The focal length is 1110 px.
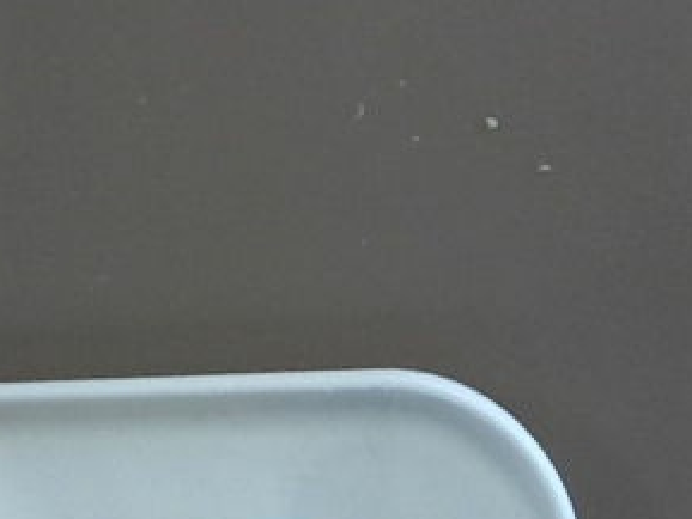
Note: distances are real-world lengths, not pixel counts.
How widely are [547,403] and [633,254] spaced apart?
33 millimetres

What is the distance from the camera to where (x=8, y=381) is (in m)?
0.234

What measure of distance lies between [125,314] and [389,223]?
58 mm

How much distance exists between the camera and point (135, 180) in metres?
0.223

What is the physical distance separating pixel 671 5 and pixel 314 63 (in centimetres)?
6.7

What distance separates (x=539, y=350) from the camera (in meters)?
0.210

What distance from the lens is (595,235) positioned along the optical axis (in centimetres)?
20.6

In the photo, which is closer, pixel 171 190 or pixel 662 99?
pixel 662 99

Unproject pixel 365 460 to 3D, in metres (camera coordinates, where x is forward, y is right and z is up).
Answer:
(0.218, 0.004, -0.039)

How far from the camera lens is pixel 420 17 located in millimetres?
208

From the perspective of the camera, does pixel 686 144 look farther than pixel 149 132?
No

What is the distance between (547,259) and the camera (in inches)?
8.19

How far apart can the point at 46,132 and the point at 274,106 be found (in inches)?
1.90

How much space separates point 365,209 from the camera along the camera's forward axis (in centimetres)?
21.4

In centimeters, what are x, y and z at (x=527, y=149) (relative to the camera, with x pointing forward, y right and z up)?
(20.6, 3.4, 2.1)

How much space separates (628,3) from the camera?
0.655 feet

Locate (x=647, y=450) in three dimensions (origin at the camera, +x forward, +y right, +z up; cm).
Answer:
(20.8, 5.7, -3.6)

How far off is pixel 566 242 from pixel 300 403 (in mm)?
60

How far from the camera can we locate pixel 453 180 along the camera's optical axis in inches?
8.27

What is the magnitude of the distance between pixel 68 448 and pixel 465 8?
12.0 cm
